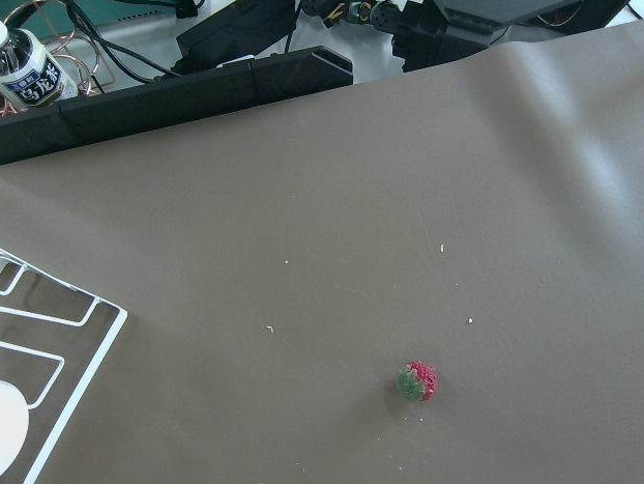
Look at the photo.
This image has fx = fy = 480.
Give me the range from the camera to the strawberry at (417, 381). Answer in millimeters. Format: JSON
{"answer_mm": 381}
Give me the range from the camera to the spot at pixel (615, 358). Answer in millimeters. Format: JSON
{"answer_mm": 416}
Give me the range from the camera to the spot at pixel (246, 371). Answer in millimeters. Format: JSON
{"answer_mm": 413}
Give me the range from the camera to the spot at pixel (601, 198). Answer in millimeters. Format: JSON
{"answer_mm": 472}
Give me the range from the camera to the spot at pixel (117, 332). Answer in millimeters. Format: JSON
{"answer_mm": 423}
